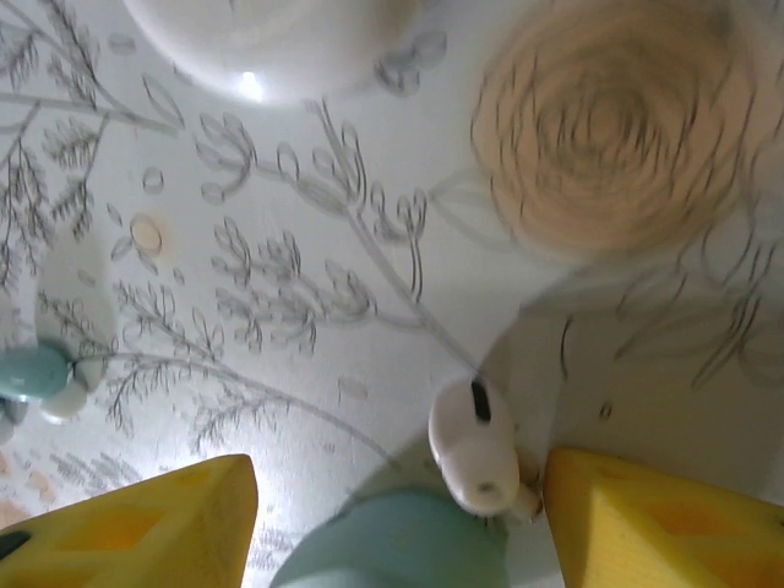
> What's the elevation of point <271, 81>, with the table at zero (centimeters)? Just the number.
1.7
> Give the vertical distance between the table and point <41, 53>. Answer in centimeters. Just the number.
0.0
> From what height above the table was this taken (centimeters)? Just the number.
7.8
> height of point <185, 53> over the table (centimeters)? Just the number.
1.9
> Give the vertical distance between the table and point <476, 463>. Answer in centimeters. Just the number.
1.5
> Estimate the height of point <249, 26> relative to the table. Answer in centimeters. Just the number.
2.0
